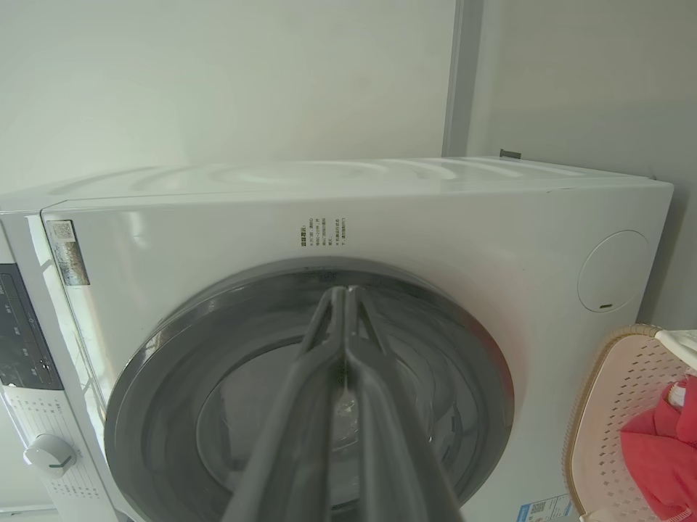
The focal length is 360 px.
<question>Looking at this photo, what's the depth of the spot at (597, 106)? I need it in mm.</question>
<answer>554 mm</answer>
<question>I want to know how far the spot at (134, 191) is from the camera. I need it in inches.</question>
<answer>16.9 in</answer>
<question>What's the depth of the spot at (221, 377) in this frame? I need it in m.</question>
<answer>0.400 m</answer>
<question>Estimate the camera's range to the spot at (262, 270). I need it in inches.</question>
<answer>14.1 in</answer>
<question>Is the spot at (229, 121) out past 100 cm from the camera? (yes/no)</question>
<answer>no</answer>
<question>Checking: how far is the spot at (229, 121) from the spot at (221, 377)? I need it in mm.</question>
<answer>662 mm</answer>
